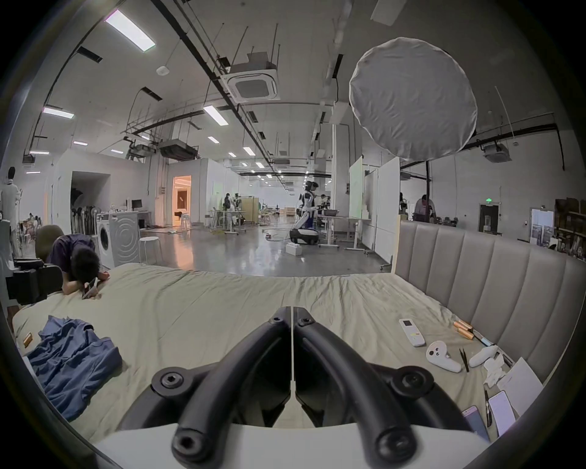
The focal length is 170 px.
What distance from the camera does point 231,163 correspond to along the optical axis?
7.25m

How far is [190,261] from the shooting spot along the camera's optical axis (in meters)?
2.65

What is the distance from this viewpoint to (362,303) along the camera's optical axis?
67.4 cm

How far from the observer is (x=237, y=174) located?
23.545ft

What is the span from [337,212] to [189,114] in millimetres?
5107

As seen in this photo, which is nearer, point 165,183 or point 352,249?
point 352,249

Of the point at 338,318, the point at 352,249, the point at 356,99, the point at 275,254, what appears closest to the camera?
the point at 338,318

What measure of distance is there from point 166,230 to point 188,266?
165.40 inches

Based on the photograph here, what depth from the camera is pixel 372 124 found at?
941 millimetres

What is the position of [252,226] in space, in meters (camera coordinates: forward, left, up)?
(6.746, 1.615, 0.320)

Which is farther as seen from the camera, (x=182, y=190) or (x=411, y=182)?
(x=411, y=182)

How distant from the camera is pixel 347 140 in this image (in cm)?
543.9

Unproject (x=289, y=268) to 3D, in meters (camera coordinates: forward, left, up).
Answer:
(2.544, 0.057, -0.506)

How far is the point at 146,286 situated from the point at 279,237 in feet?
14.09

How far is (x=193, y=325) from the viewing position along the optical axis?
47.9cm

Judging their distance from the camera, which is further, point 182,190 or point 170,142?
point 182,190

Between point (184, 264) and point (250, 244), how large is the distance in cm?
189.1

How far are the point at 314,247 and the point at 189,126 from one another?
6.74m

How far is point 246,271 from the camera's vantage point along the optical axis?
7.757 feet

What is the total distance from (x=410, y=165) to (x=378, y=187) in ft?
22.49

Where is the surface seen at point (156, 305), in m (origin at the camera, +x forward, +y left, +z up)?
(0.534, 0.567, -0.292)

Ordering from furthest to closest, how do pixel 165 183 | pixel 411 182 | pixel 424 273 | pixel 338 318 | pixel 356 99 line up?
1. pixel 411 182
2. pixel 165 183
3. pixel 356 99
4. pixel 424 273
5. pixel 338 318

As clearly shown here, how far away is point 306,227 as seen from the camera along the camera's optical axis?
4.36 meters
